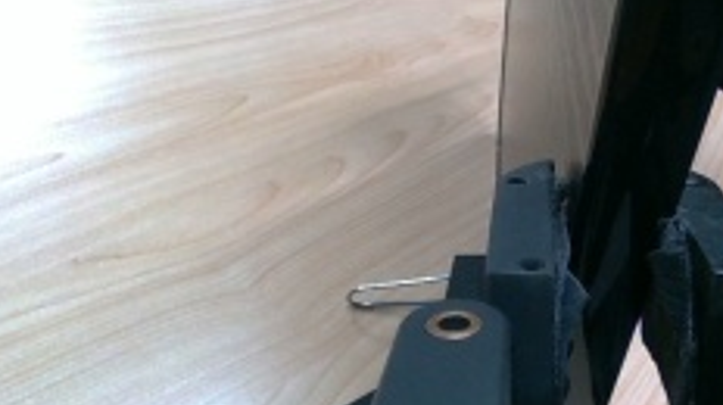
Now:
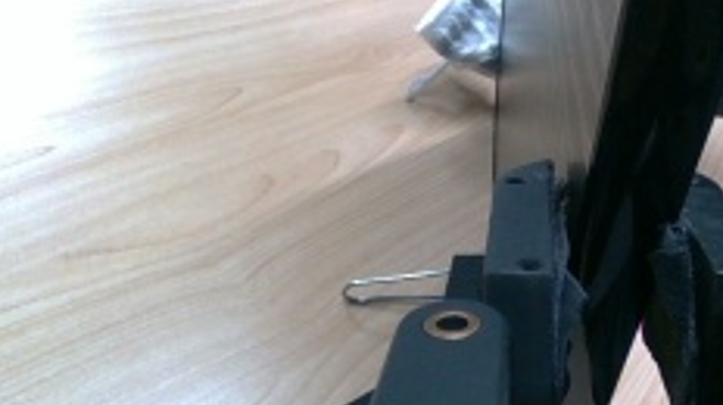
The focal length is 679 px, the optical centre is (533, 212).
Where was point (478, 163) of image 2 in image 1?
[481, 170]
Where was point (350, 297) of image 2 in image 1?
[355, 302]
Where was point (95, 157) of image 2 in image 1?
[103, 164]
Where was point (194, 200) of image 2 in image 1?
[201, 207]
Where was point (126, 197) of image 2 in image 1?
[133, 204]
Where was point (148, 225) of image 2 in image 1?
[155, 231]
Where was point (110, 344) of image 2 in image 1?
[118, 349]
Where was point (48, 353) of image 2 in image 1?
[57, 358]
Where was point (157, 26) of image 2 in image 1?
[164, 34]
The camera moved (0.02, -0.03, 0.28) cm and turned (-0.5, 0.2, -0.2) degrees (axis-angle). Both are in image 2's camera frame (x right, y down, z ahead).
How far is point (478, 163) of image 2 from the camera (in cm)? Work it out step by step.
In image 1: (481, 170)
Lens distortion: small
Without the rotation = (481, 170) rotated by (0.5, -0.2, 0.2) degrees = (479, 164)
Disparity in x = 479 − 478 = 1 px, too small to triangulate
Estimated depth ≈ 41.8 cm
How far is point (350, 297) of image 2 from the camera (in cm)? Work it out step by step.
In image 1: (355, 302)
Lens distortion: small
Without the rotation = (355, 302) rotated by (0.5, -0.2, 0.2) degrees = (352, 295)
Disparity in x = 352 − 350 = 2 px, too small to triangulate
Estimated depth ≈ 31.8 cm
